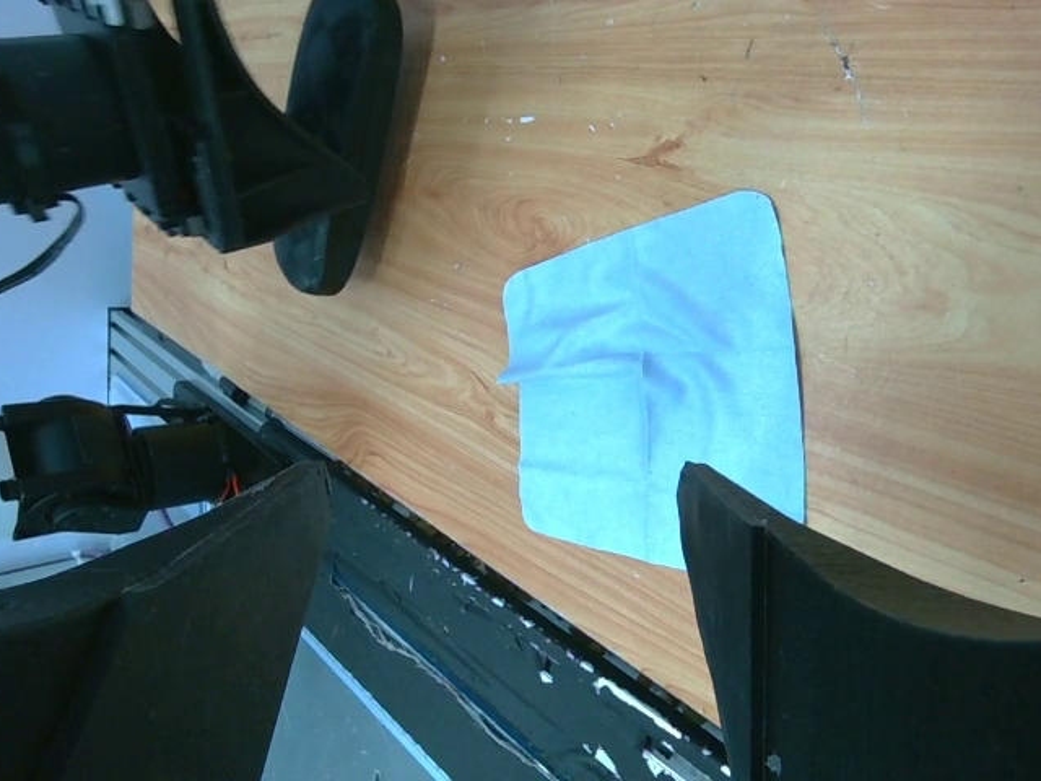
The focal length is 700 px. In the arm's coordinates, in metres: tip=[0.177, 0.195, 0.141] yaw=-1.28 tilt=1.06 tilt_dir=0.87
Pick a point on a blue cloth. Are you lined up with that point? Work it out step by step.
Blue cloth: at (659, 383)
Going straight down, the gripper lands at: (768, 430)
Error right in the image ~ -0.043 m
Error up in the image ~ 0.015 m
Image right, in the arm's axes = (cos(yaw), sin(yaw)) = (cos(-1.28), sin(-1.28)) = (0.287, -0.958)
Image up, in the arm's axes = (-sin(yaw), cos(yaw)) = (0.958, 0.287)
Move = error right * image right + error up * image up = -0.043 * (0.287, -0.958) + 0.015 * (0.958, 0.287) = (0.002, 0.045) m
New position = tip + move = (0.177, 0.195) + (0.002, 0.045) = (0.179, 0.240) m
Distance to move = sqrt(0.002**2 + 0.045**2) = 0.045 m
Lined up (within 0.02 m)? 0.045 >= 0.02, so no
